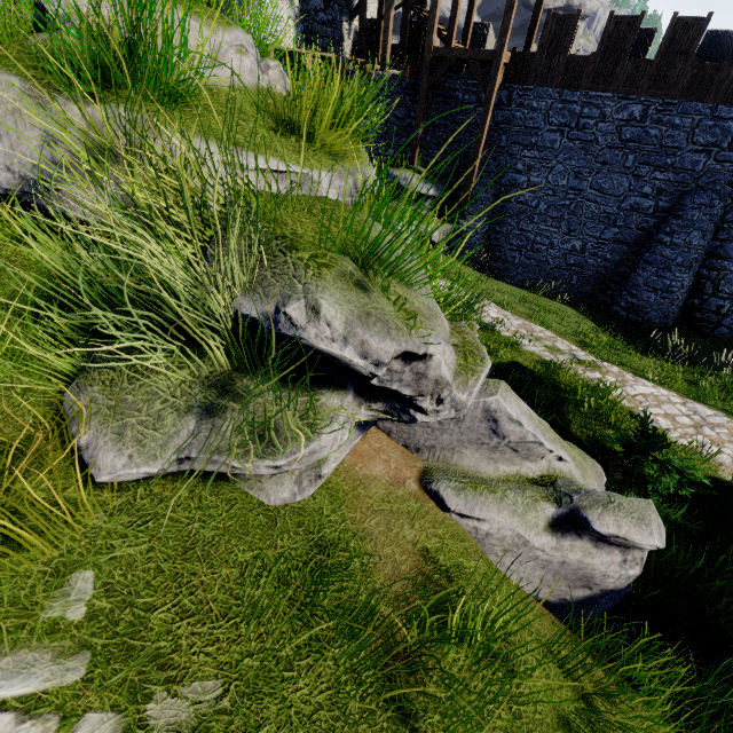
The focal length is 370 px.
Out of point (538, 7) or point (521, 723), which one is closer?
point (521, 723)

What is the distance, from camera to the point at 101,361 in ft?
6.64

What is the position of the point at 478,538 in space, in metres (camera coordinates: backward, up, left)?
(-2.99, -1.41, -0.91)

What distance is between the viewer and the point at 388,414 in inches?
91.0

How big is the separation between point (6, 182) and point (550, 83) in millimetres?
18269

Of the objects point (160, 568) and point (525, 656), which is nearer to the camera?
point (160, 568)

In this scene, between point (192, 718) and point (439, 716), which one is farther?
point (439, 716)

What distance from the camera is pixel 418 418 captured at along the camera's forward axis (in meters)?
2.22

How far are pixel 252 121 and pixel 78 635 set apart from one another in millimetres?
3822

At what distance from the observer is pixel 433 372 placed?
210 centimetres

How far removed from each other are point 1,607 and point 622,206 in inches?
775

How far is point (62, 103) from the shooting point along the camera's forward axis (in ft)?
8.09

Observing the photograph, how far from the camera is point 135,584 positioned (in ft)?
5.36

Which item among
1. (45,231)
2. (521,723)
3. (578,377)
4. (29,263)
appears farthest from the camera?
(578,377)

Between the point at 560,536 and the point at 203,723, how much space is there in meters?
2.73

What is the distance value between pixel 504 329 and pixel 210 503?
9.23 meters

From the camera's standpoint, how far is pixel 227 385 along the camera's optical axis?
1973mm

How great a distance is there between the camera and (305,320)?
1707 millimetres

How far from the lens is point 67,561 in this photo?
1.59 meters

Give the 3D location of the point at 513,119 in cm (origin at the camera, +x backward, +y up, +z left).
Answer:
(-1564, 1053, -628)

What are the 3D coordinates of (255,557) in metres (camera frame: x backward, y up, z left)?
(-1.93, -1.00, 0.58)

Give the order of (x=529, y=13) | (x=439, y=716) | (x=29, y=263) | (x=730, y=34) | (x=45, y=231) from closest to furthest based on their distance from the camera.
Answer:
1. (x=439, y=716)
2. (x=29, y=263)
3. (x=45, y=231)
4. (x=730, y=34)
5. (x=529, y=13)

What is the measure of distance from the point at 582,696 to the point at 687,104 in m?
18.4
